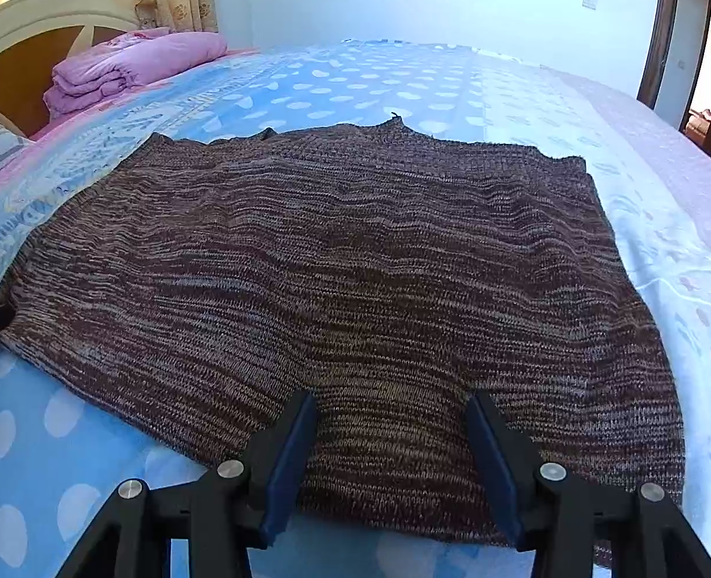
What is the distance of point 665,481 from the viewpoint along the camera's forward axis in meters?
0.07

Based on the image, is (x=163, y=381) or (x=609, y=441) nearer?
(x=609, y=441)

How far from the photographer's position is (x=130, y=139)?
0.37 metres

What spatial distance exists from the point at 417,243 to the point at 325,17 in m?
2.23

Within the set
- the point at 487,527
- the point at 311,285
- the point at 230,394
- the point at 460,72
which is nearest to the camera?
the point at 487,527

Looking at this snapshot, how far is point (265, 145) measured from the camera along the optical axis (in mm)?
257

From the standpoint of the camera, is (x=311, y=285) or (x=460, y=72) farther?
(x=460, y=72)

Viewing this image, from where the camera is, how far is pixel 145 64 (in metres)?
0.73

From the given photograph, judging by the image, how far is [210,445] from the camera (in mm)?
102

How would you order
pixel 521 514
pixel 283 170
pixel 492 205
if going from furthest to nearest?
1. pixel 283 170
2. pixel 492 205
3. pixel 521 514

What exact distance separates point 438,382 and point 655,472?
8.5 centimetres

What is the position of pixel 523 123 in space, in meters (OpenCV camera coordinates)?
(0.183, -0.188, 0.336)

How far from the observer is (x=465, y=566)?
7.6 cm

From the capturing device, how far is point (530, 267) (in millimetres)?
154

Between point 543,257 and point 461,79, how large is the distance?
489 mm

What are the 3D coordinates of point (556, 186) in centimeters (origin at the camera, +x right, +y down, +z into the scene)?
(12.7, -6.8, 19.6)

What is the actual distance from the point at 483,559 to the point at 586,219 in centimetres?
18.7

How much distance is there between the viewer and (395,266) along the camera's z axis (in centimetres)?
15.8

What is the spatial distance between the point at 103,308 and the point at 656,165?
563 millimetres

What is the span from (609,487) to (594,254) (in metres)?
0.14

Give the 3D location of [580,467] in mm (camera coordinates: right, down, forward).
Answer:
(73, 58, 88)

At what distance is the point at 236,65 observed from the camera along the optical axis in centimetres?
70.0

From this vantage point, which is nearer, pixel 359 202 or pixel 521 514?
pixel 521 514
